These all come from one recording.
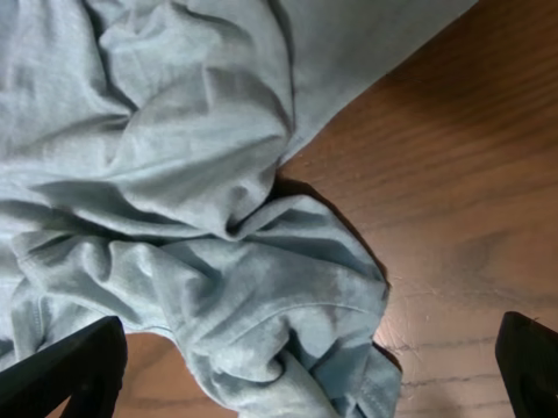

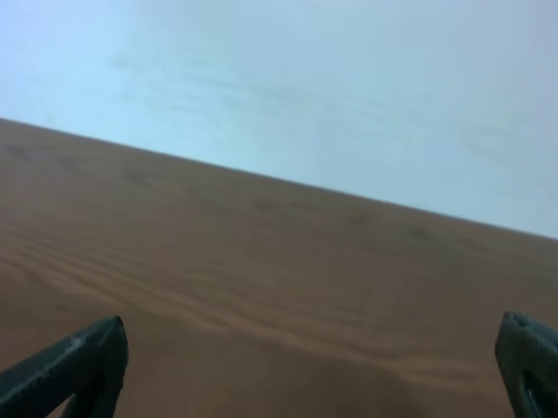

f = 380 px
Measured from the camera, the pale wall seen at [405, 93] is 51.5 centimetres away.
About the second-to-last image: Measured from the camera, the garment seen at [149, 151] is 21.6 centimetres away.
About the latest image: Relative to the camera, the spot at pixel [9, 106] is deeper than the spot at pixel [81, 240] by 27.5 centimetres.
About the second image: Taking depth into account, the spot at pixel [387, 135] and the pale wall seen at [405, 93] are 6.3 centimetres apart.
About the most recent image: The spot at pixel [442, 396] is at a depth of 29.5 centimetres.
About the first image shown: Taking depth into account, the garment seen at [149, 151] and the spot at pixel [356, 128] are 11.5 centimetres apart.
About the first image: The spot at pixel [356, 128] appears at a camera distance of 18.7 centimetres.
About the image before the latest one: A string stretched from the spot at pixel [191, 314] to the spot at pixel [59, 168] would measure 12.0 centimetres.
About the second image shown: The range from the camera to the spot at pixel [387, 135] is 54.5 centimetres.
